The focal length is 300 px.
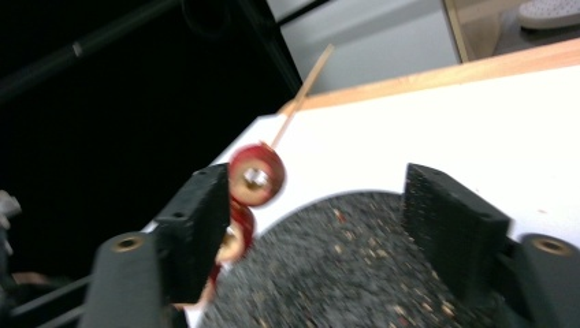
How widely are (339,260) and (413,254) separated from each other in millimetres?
57

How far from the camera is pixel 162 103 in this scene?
1315 mm

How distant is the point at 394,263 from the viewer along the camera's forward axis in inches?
7.86

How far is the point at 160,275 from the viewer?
0.056 m

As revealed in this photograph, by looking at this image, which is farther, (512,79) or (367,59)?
(367,59)

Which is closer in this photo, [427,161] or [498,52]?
[427,161]

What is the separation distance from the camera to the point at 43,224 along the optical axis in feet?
3.442

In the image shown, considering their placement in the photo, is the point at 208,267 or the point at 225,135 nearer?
the point at 208,267

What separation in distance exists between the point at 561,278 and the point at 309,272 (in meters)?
0.196

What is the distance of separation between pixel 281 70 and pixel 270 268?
1.432 m

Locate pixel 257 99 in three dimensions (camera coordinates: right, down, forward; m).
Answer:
(-0.173, -0.357, 1.644)

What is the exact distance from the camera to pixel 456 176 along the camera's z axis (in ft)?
0.797

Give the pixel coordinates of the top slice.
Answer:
(256, 175)

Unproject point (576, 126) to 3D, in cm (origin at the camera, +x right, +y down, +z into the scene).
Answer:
(21.3, -2.8, 21.9)

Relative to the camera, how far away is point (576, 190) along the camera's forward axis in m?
0.184

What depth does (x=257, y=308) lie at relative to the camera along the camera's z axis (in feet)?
0.766

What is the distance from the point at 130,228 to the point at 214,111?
2.155 ft

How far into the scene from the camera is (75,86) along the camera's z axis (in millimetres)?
1087
